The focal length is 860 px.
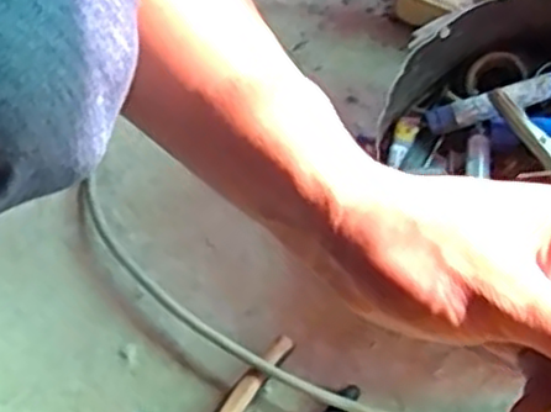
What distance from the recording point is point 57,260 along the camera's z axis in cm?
60.2

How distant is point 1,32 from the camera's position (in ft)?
0.832

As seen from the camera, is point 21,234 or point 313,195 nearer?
point 313,195

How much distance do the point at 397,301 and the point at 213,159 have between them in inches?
4.21

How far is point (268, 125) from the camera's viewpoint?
1.086 ft

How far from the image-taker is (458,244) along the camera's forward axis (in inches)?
11.39

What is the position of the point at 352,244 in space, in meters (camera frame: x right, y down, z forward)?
(0.028, 0.014, 0.304)

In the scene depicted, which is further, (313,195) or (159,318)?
(159,318)

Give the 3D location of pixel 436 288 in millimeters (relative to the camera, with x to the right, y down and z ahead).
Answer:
(55, 28, 289)

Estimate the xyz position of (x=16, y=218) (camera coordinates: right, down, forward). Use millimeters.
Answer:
(-180, 9, 618)

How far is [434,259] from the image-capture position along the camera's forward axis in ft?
0.955

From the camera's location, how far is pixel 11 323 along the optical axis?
57.8 cm

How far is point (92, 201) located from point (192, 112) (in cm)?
27.6

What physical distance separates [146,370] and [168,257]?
7.9 cm

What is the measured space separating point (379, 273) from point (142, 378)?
29.5cm

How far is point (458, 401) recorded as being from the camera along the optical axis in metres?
0.532

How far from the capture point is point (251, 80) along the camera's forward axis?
34.0 cm

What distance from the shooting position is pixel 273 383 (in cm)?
54.1

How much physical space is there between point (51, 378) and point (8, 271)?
0.278ft

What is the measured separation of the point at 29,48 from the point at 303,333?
340 mm
